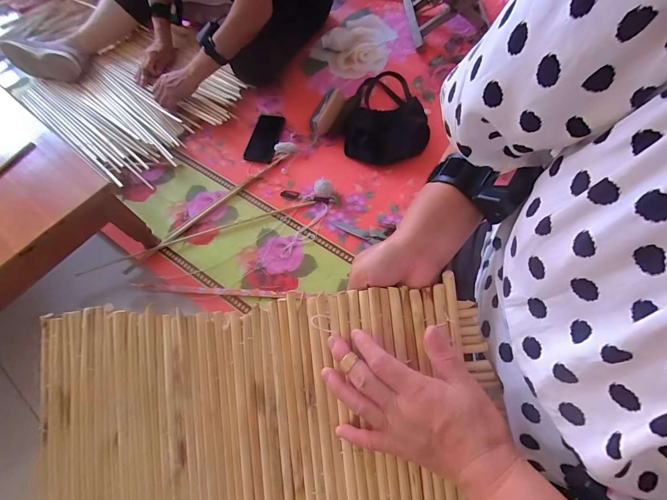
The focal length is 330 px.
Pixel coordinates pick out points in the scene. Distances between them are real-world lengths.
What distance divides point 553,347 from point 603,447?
6.4 cm

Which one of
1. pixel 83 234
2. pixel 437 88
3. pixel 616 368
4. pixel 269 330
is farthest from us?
pixel 437 88

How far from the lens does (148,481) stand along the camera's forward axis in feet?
1.082

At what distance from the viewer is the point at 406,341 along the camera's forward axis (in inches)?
12.47

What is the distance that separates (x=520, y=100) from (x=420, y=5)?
112.5 centimetres

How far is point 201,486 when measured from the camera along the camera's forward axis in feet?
1.066

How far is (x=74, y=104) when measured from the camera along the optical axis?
956 mm

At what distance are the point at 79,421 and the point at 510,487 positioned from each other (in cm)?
40.1

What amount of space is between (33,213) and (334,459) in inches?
24.24

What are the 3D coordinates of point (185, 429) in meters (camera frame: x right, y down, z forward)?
(-0.148, 0.180, 0.333)

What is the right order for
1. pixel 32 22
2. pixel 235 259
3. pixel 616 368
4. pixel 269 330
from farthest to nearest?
pixel 32 22 > pixel 235 259 > pixel 269 330 > pixel 616 368

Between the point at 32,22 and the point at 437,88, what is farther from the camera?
the point at 32,22

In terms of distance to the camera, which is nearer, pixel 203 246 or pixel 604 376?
pixel 604 376

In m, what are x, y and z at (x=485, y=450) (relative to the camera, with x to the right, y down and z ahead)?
(0.112, 0.148, 0.245)

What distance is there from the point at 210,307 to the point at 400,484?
1.727 feet

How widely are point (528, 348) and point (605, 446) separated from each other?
71mm

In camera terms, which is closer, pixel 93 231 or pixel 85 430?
pixel 85 430

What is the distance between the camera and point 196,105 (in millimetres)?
932

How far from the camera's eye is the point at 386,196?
825 mm

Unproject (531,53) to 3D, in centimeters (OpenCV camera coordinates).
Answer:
(11.8, -11.7, 19.8)

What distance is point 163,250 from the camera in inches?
30.48

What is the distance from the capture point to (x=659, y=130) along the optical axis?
16.4 centimetres

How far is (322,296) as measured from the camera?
33.0 cm
